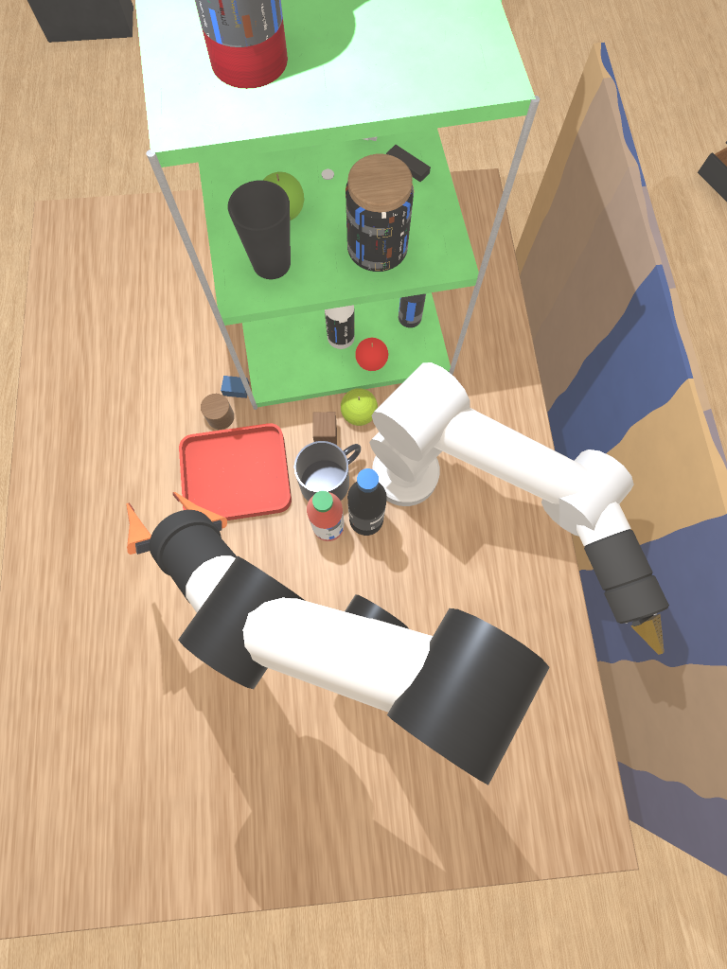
Question: What's the distance to the jar located at [379, 211] from the camera position? [cm] Round it.
Answer: Relative to the camera, the jar located at [379, 211] sits at a depth of 72 cm.

Question: What's the distance to the tray located at [237, 471] from the camera position? [cm] Round it.
Answer: Relative to the camera, the tray located at [237, 471] sits at a depth of 105 cm.

Question: What's the distance to the cylinder located at [217, 411] from the camera position? [cm] Round it.
Answer: Relative to the camera, the cylinder located at [217, 411] sits at a depth of 103 cm.

Question: What's the distance to the block located at [412, 161] from the camera position? [cm] Round it.
Answer: Relative to the camera, the block located at [412, 161] sits at a depth of 87 cm.

Question: What's the distance to the spot at [659, 566] from the camera position? [cm] Round it.
Answer: Relative to the camera, the spot at [659, 566] sits at a depth of 95 cm.

Question: What's the distance to the spot at [141, 658] from the camera position? [cm] Round it.
Answer: Relative to the camera, the spot at [141, 658] sits at a depth of 95 cm.

Question: Depth reading at the spot at [377, 250]? [cm] Round it.
Answer: The spot at [377, 250] lies at roughly 78 cm from the camera.

